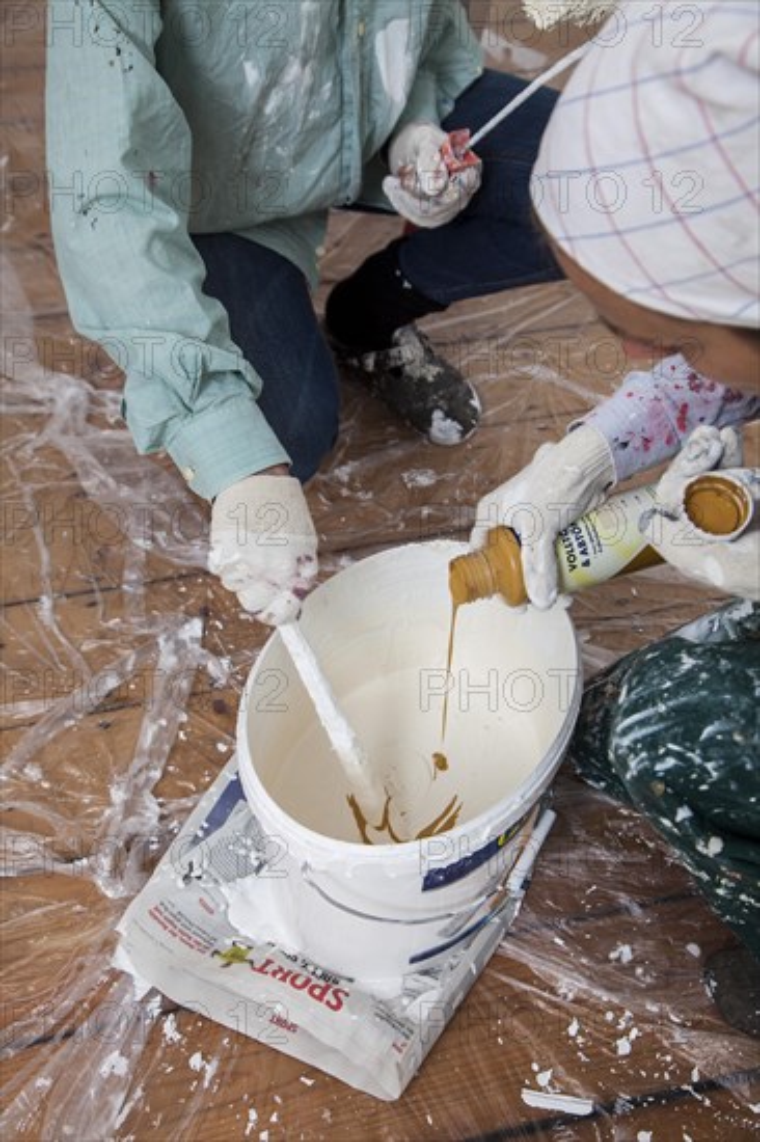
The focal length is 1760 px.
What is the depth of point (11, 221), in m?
2.185
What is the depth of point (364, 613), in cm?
157.0
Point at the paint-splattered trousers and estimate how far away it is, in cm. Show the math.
Position in the image: (422, 258)
Opposite edges: (256, 370), (555, 100)
Size in the image = √((555 − 256)² + (370 − 100)²) = 403 px
Actual size ≈ 40.2 cm
Depth = focal length × actual size ÷ size in the image = 1760 × 40.2 ÷ 403 = 175.6 cm
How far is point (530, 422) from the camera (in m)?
1.950
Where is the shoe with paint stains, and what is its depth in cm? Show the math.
Position in the image: (416, 385)
Opposite edges: (331, 339), (476, 426)
Size in the image = √((476 − 331)² + (426 − 339)²) = 169 px
Actual size ≈ 18.5 cm
Depth = focal length × actual size ÷ size in the image = 1760 × 18.5 ÷ 169 = 192.7 cm
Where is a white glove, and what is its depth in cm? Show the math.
Position in the image: (549, 503)
Opposite edges: (526, 590), (594, 428)
Size in the image = √((594 − 526)² + (590 − 428)²) = 176 px
Actual size ≈ 14.9 cm
Depth = focal length × actual size ÷ size in the image = 1760 × 14.9 ÷ 176 = 149.0 cm
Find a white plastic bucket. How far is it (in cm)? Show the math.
Position in the image: (399, 738)
Opposite edges: (324, 966), (462, 547)
Size in the image = √((462 − 324)² + (966 − 547)²) = 441 px
Actual size ≈ 38.5 cm
Depth = focal length × actual size ÷ size in the image = 1760 × 38.5 ÷ 441 = 153.7 cm
